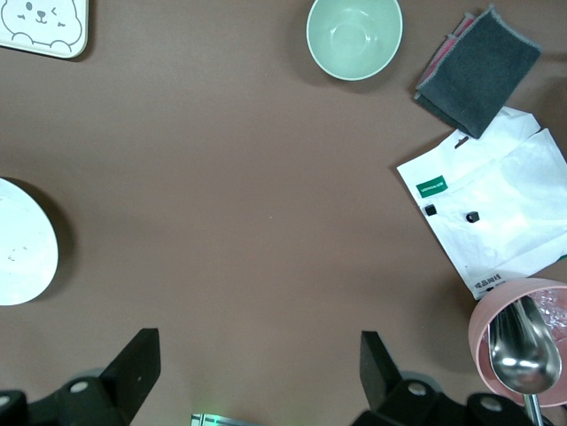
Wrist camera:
how much do we shift the wrist sideways to center the fingers on the pale green bowl at pixel (353, 35)
[A] right: 4.2 inches
[B] left: 4.2 inches
A
For the gripper to line up with the pale green bowl at pixel (353, 35), what vertical move in the gripper's frame is needed?
[A] up: 10.6 inches
[B] down: 10.6 inches
A
How deep is the pale green bowl at pixel (353, 35) relative to the fingertips, in the gripper's pointing direction?
[A] 13.3 inches
[B] 7.2 inches
A
